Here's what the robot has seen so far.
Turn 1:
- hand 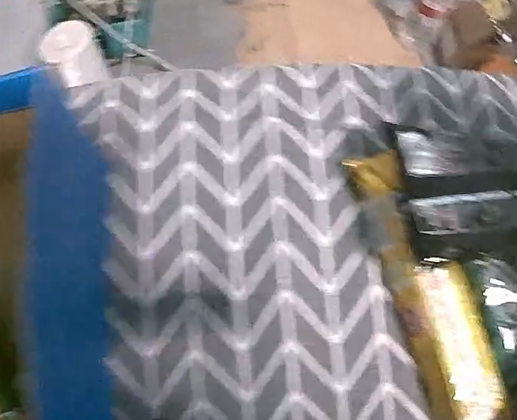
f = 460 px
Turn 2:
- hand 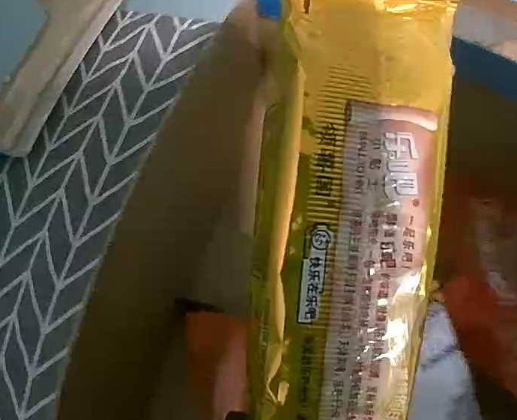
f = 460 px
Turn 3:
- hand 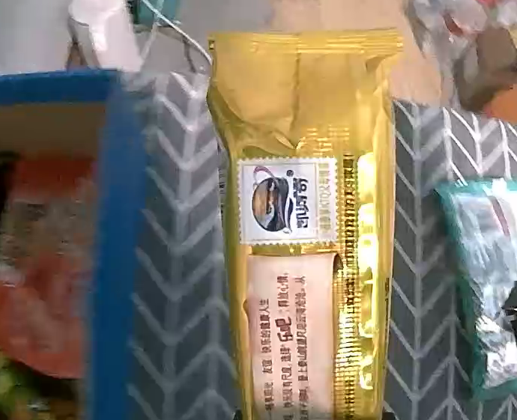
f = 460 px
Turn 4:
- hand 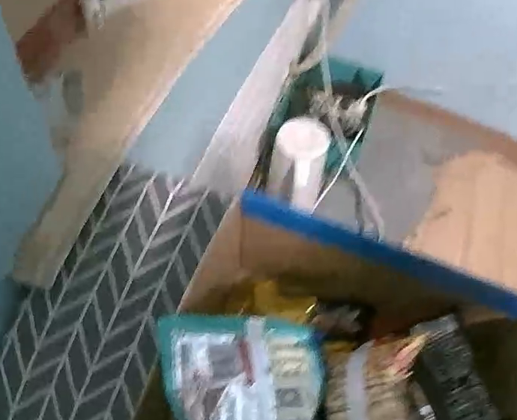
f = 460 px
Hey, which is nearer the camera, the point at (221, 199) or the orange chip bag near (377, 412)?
The orange chip bag near (377, 412) is nearer.
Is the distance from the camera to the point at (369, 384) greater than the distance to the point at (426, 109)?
No
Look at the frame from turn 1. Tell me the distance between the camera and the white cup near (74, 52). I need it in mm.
I'd estimate 881 mm.
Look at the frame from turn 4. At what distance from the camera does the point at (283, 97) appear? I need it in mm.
About 1277 mm.
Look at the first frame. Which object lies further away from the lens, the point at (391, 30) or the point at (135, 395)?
It's the point at (391, 30).
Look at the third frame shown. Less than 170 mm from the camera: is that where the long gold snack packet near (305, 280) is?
Yes
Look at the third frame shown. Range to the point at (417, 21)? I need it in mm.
Around 1250 mm.
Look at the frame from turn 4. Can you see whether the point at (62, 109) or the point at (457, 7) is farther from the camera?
The point at (457, 7) is deeper.
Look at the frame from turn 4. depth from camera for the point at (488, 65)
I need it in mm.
About 1249 mm from the camera.
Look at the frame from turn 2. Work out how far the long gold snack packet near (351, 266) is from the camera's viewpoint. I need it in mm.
Close to 75 mm.
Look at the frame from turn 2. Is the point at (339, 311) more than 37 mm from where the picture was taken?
Yes
